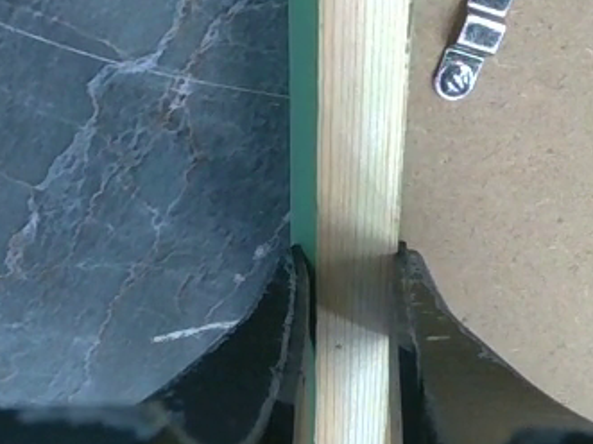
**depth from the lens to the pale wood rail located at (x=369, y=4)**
approximately 115 millimeters

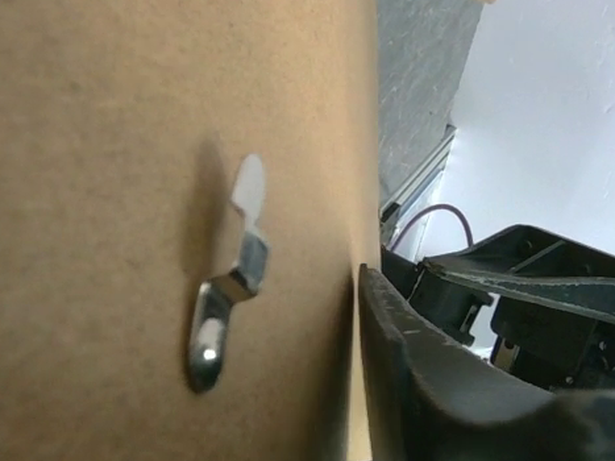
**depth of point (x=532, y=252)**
approximately 282 millimeters

